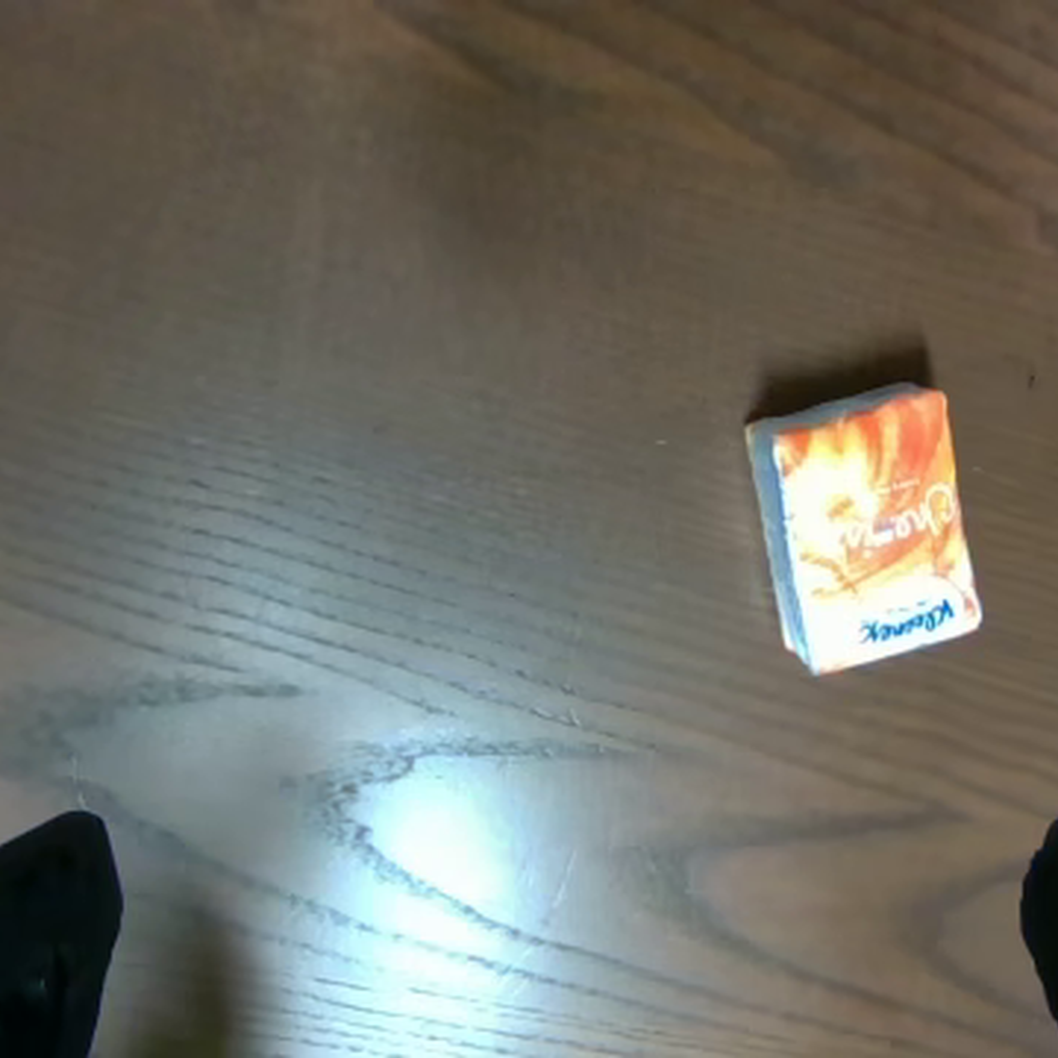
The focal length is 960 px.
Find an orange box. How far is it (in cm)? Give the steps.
Location: (850, 459)
Edge pixels: (842, 401), (890, 652)
Size in pixels = √((890 - 842)² + (652 - 401)²) = 256 px
Real size ≈ 7.4 cm
Distance = focal length × real size / size in pixels = 960 × 7.4 / 256 = 27.8 cm
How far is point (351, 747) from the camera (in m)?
0.29
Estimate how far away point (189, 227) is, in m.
0.25
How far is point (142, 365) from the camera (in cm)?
26.0
